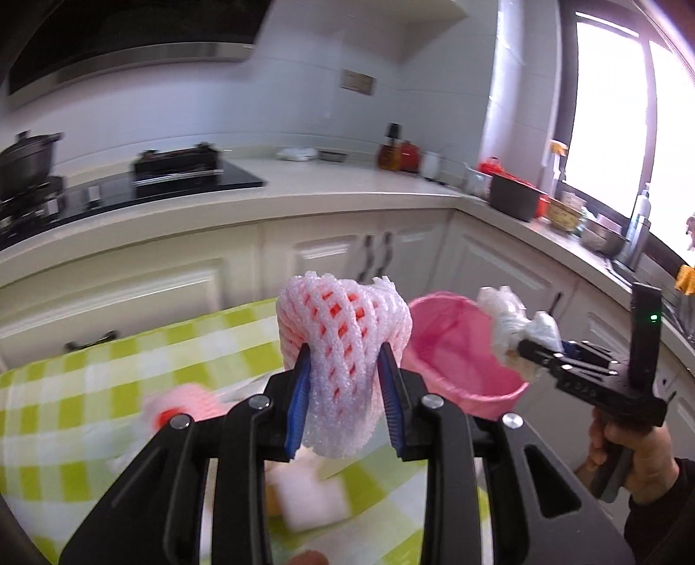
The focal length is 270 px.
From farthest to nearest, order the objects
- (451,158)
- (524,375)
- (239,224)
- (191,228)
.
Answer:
(451,158) > (239,224) > (191,228) > (524,375)

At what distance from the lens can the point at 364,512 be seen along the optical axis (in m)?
0.21

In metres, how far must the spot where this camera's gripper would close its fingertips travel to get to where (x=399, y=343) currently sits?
0.03

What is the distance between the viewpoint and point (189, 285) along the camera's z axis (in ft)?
1.35

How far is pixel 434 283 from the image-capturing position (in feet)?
2.98

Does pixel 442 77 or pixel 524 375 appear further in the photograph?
pixel 442 77

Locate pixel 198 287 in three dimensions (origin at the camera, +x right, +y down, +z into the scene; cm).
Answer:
(-26.2, 0.2, 42.5)

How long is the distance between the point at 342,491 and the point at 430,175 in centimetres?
102.4

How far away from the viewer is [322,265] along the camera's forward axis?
1.908ft

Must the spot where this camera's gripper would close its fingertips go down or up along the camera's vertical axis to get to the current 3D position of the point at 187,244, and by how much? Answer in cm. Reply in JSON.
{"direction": "up", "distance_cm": 10.2}

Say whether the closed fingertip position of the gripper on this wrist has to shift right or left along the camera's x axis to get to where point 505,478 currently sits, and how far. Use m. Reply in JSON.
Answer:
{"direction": "right", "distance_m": 0.044}

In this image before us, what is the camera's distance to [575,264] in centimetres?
47.7

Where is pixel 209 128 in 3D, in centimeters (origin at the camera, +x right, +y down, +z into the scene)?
(-46.7, -53.9, 71.6)

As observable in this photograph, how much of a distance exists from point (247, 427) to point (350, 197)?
47.9cm

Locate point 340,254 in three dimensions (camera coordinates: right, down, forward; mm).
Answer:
(-13, -71, 601)

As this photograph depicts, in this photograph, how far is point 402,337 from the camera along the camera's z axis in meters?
0.15

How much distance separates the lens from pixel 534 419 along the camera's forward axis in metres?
0.64

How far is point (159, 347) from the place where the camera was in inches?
13.73

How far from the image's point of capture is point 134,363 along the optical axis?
1.007ft

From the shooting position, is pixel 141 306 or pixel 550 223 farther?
pixel 550 223

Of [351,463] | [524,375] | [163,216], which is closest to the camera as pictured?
[524,375]

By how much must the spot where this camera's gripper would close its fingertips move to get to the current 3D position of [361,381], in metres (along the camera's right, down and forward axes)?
(0.007, 0.009, -0.012)

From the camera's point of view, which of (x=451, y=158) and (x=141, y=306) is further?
(x=451, y=158)

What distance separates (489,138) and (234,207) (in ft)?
3.19

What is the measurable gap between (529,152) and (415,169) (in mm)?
591

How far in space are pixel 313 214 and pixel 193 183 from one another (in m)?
0.25

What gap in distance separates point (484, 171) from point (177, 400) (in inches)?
43.05
